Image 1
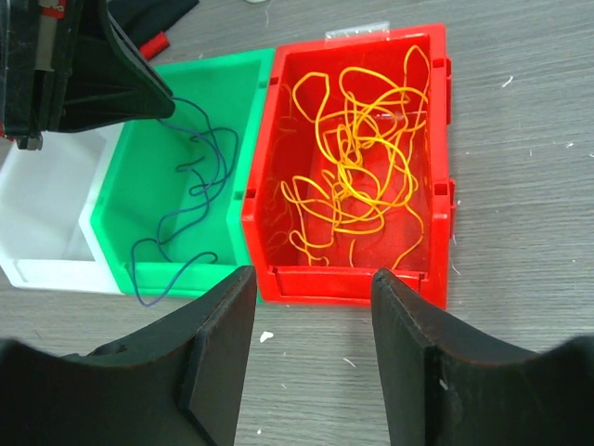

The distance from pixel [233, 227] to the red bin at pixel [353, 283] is 8.2 cm.
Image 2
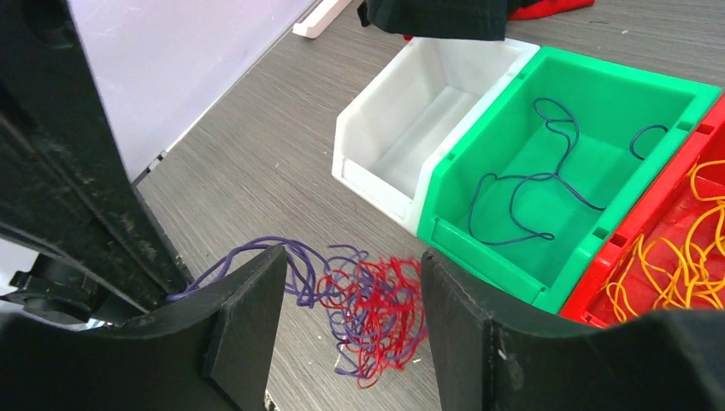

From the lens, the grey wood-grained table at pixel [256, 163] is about 49.8 cm away.
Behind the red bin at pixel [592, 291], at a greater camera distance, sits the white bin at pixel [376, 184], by 12.7 cm.
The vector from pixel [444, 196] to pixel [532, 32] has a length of 26.0 cm.
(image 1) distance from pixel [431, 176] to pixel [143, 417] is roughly 19.2 cm
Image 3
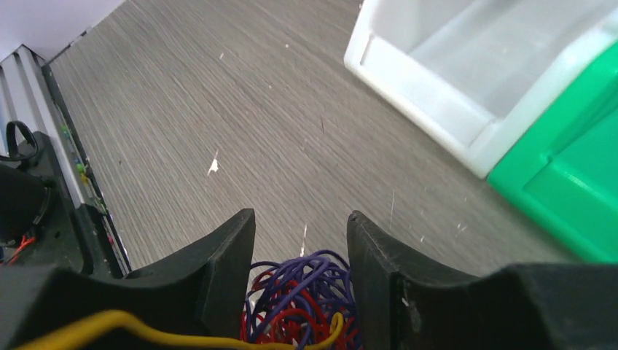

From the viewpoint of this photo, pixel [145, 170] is 28.2 cm away.
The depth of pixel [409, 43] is 23.5 cm.
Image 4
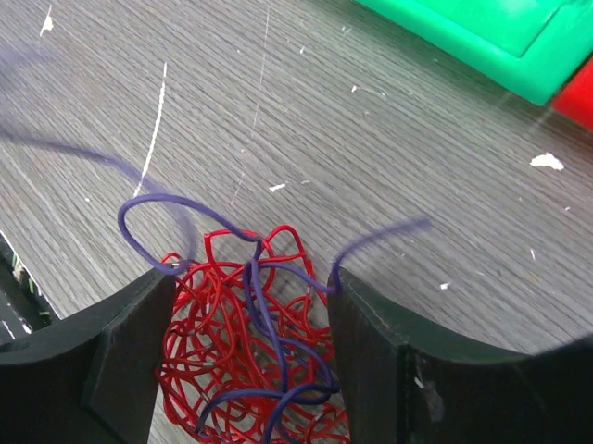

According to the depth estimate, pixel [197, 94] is 20.1 cm from the camera.
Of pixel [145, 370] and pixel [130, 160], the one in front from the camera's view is pixel [145, 370].
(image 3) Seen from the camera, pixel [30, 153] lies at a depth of 32.4 cm.
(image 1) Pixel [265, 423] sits 27.1 cm from the camera.
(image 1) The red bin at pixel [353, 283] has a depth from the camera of 24.4 cm.
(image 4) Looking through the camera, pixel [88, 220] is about 19.1 cm away.
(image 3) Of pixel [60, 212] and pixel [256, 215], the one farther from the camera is pixel [60, 212].
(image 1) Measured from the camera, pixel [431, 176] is 21.6 cm away.
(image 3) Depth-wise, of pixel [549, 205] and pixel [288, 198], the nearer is pixel [549, 205].
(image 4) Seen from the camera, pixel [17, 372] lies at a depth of 4.9 cm.
